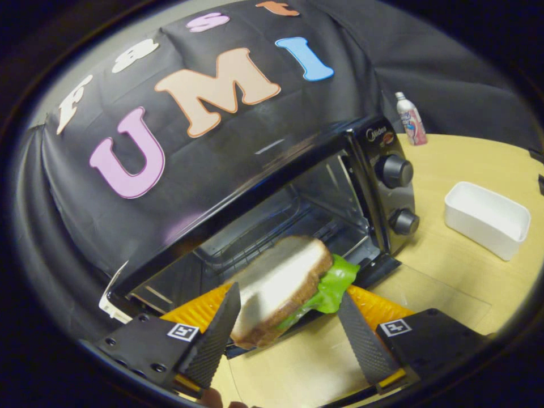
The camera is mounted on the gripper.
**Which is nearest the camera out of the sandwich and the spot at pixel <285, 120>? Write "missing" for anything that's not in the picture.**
The sandwich is closest.

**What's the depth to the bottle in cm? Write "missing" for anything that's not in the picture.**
I'd estimate 36.0 centimeters.

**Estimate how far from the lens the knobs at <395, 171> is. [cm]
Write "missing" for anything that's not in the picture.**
Estimated at 13.6 centimeters.

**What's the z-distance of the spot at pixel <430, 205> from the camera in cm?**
Maybe 22.7 centimeters.

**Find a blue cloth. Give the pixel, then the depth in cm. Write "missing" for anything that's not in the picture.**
missing

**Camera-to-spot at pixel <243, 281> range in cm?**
It's about 16.2 centimeters away.

